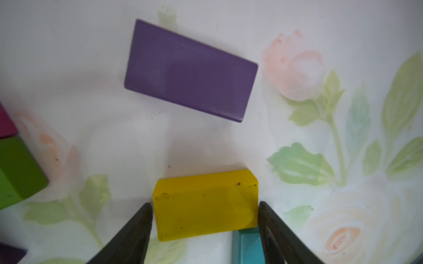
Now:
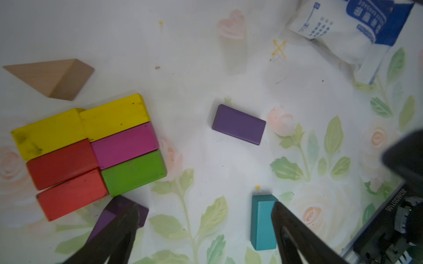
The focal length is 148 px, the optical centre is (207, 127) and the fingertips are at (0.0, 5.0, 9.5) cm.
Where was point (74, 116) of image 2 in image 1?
out of view
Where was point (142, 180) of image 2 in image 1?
out of view
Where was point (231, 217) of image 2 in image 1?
[194, 253]
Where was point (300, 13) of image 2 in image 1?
out of view
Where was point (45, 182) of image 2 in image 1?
out of view
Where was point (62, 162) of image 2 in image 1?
out of view
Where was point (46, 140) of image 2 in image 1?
out of view
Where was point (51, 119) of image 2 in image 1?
out of view
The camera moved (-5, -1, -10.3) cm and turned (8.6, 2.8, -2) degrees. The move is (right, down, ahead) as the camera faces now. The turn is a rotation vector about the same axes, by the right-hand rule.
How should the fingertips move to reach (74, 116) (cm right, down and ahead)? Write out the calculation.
Match in image 1: out of view, so can't triangulate
Depth ≈ 14.9 cm
Right of the camera = (x - centre x) × depth / focal length = (74 - 207) × 14.9 / 148 = -13.4 cm
Down from the camera = (y - centre y) × depth / focal length = (116 - 127) × 14.9 / 148 = -1.1 cm
From the fingertips = (right, down, depth) - fingertips = (-13.4, -1.1, 14.9) - (0.0, 5.0, 9.5) = (-13.4, -6.1, 5.4) cm
Between the fingers? no
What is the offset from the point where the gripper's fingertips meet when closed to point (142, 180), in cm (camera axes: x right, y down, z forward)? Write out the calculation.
Match in image 1: out of view, so can't triangulate
Depth ≈ 16.3 cm
Right of the camera ≈ -7.0 cm
Down from the camera ≈ 5.4 cm
From the fingertips = (right, down, depth) - fingertips = (-7.0, 5.4, 16.3) - (0.0, 5.0, 9.5) = (-7.0, 0.4, 6.8) cm
Between the fingers? no
